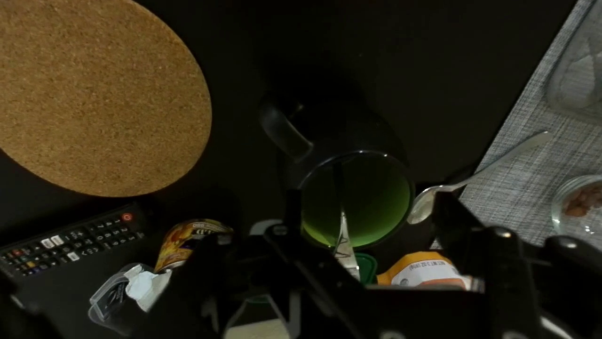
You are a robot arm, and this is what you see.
From where this photo was taken, how far away is the point at pixel (345, 250)? 9.9 inches
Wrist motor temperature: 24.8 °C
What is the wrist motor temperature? 24.8 °C
What's the distance from my viewpoint to the grey placemat at pixel (512, 189)? 15.8 inches
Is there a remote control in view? Yes, a black one.
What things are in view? Mug, spoons, remote control, round cork mat, grey placemat, packets, clear containers
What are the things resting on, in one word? Table
In terms of distance from the camera, does the dark mug at pixel (348, 131) exceed the spoon at pixel (424, 203)? no
